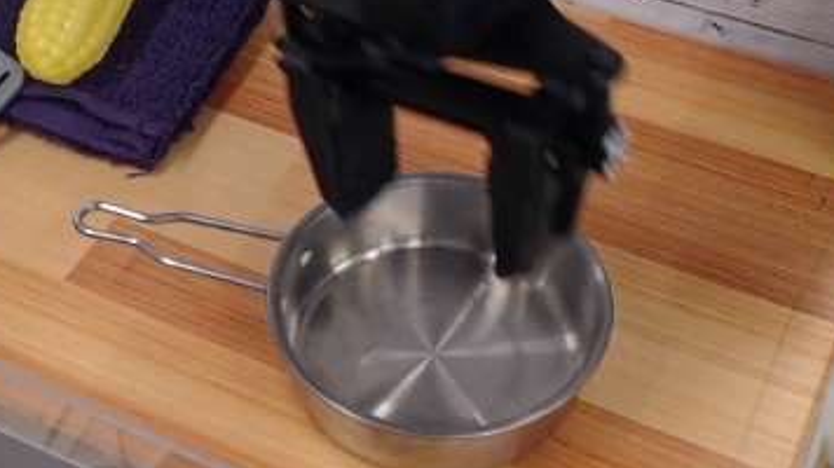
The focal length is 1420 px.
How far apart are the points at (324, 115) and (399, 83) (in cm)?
2.3
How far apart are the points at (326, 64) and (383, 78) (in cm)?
1.5
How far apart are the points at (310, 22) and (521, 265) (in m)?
0.084
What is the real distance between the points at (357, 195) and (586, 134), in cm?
8.6
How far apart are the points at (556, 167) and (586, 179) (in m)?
0.025
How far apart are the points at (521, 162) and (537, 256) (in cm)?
3.1
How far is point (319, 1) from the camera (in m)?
0.361
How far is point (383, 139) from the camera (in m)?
0.402
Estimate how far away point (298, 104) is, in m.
0.379
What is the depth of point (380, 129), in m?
0.399
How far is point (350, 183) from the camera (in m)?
0.395
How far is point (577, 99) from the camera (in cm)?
33.7
